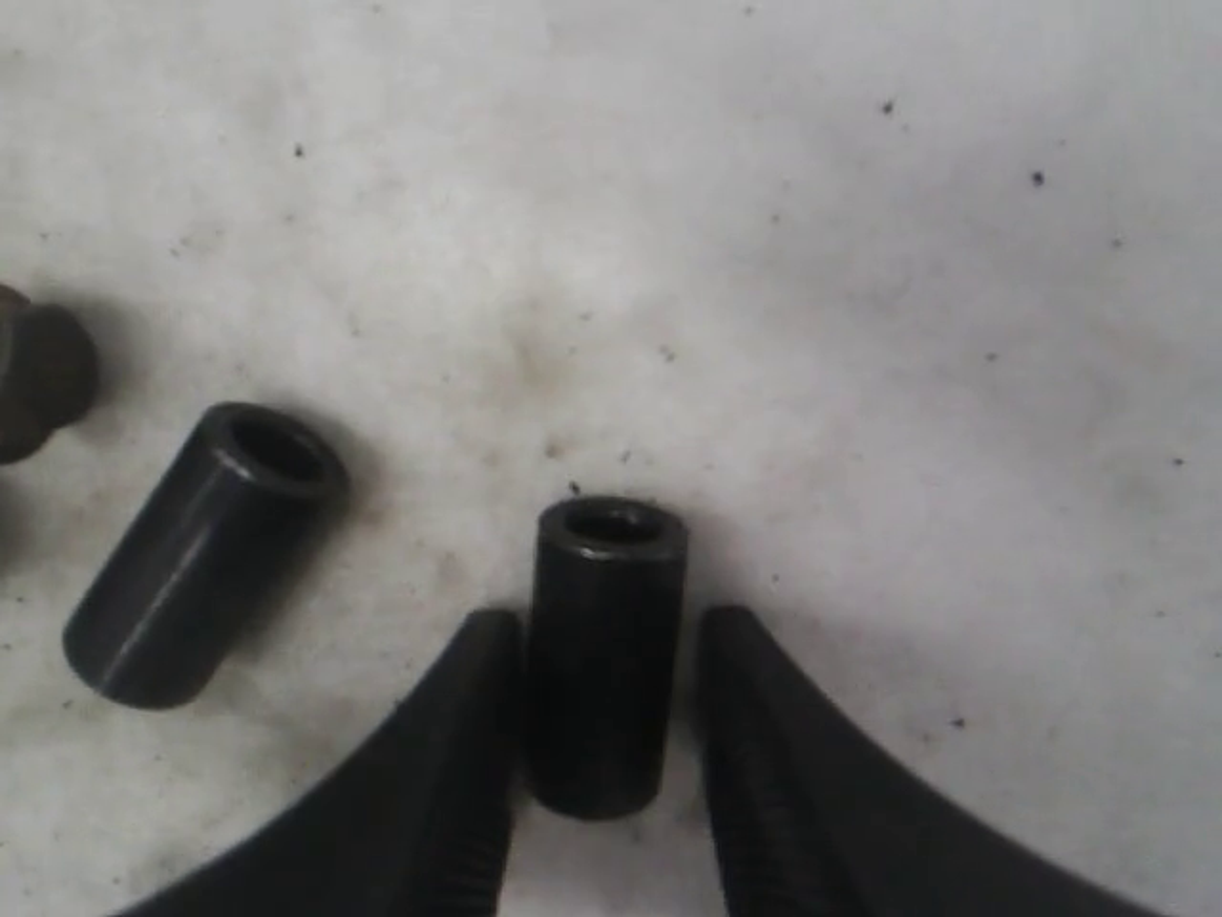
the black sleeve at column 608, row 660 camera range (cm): 10.4
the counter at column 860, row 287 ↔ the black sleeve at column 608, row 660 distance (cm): 5.3
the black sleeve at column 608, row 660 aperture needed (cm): 1.7
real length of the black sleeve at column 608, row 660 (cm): 3.8
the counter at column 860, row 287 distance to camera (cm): 11.2
